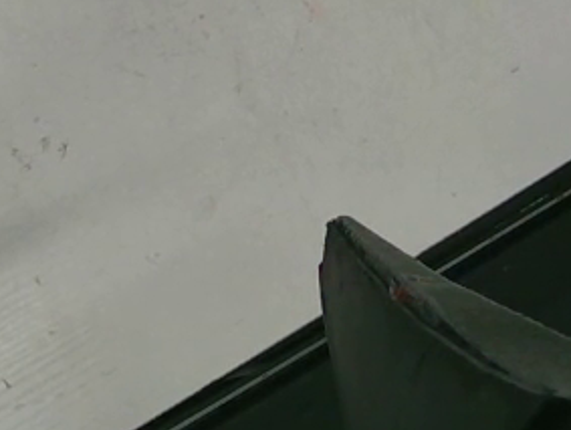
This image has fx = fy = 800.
Camera-to-pixel (422, 239) range, in centimetres?
=> It's about 39.1 cm away.
Pixel (45, 118) vs pixel (513, 112), which is nearer the lens?
=> pixel (45, 118)
camera to pixel (297, 231) distance pls
Report lengths in centimetres.
=> The camera is 35.6 cm from pixel (297, 231).
